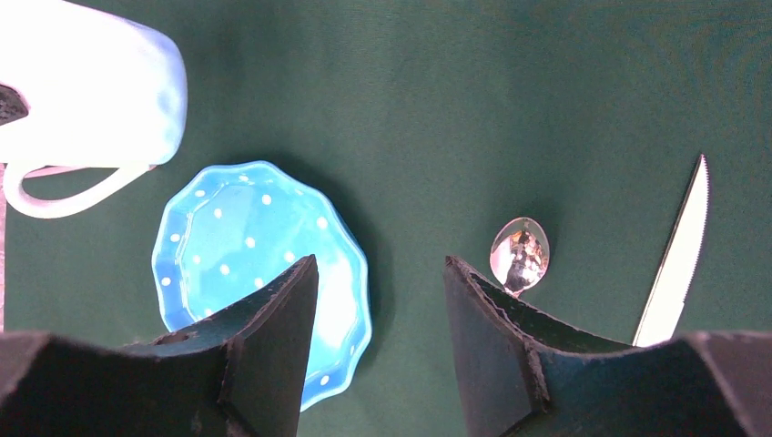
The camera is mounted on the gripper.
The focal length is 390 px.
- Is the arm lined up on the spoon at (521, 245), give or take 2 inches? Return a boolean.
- False
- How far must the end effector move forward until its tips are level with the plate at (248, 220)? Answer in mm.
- Approximately 112 millimeters.
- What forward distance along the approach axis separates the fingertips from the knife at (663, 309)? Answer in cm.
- 2.3 centimeters from the fingertips.
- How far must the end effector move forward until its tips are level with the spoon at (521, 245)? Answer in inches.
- Close to 2.0 inches.
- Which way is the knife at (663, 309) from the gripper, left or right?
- I'd say right.
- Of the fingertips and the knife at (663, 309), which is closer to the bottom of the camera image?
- The knife at (663, 309) is closer to the bottom edge than the fingertips.
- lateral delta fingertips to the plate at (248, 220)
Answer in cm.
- I'd say 10.5 centimeters to the left.
